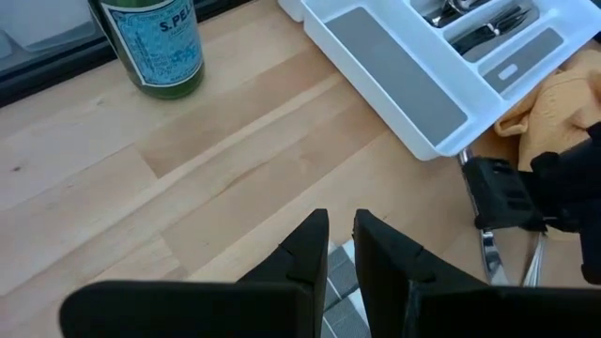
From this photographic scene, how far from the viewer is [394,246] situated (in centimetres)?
7.4

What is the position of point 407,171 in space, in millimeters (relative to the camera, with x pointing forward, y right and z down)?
(341, 117, -1)

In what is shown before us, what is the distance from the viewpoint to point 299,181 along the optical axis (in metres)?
0.31

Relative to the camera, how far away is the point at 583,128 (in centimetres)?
34.9

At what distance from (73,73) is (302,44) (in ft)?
0.83

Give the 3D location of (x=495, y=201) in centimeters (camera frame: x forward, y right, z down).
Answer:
(22.9, 14.6, 2.2)

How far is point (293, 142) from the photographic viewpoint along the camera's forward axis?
329 millimetres

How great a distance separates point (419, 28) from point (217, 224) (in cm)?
33.1

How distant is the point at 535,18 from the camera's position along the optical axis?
1.500ft

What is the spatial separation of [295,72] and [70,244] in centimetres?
28.1

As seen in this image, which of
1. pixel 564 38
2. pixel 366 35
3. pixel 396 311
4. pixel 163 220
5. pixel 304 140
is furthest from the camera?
pixel 564 38

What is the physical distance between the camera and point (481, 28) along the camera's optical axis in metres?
0.42

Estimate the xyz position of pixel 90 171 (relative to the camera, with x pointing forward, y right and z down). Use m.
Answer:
(0.280, -0.198, -0.001)

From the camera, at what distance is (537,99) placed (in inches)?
13.65

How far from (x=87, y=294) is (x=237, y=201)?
0.26m

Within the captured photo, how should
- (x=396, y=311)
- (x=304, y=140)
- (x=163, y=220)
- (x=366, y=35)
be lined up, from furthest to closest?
(x=366, y=35) → (x=304, y=140) → (x=163, y=220) → (x=396, y=311)

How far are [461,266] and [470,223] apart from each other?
0.160 feet

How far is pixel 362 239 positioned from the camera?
0.286 ft

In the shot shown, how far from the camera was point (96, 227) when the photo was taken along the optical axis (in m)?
0.26

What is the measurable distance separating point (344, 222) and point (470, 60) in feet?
0.93

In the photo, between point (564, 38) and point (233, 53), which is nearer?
point (233, 53)

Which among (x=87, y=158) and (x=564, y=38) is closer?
(x=87, y=158)

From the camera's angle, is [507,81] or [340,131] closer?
[340,131]
